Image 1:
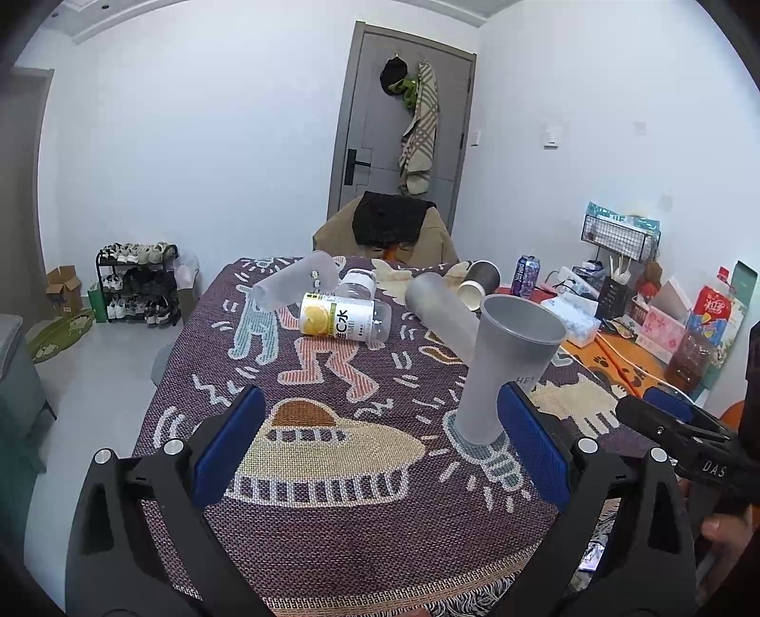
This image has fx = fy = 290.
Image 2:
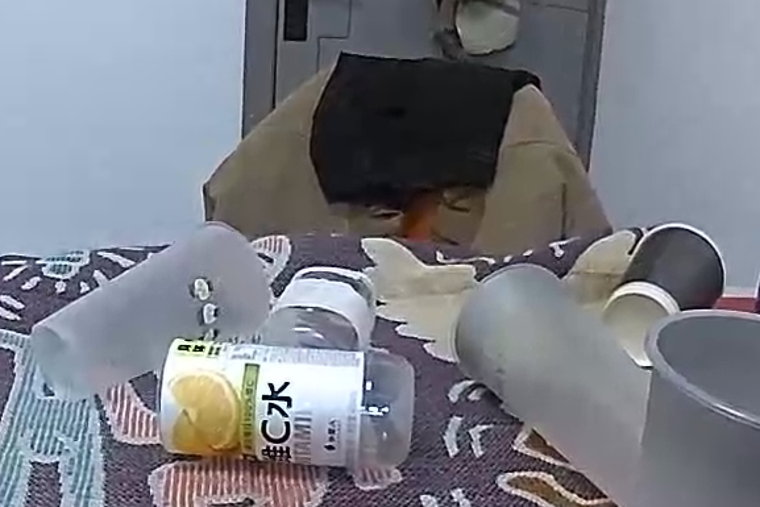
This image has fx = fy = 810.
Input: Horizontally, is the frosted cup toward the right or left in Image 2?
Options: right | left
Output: left
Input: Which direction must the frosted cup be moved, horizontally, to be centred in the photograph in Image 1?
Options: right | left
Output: left
